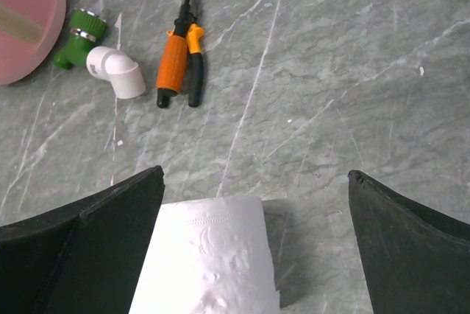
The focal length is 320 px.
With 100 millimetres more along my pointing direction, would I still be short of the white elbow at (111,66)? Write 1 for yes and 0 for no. 1
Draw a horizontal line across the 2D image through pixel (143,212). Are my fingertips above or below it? above
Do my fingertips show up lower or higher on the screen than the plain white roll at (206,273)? higher
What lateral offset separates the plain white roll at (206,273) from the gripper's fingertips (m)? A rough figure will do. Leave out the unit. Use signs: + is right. -0.03
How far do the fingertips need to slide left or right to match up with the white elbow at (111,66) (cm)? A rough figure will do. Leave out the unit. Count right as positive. -16
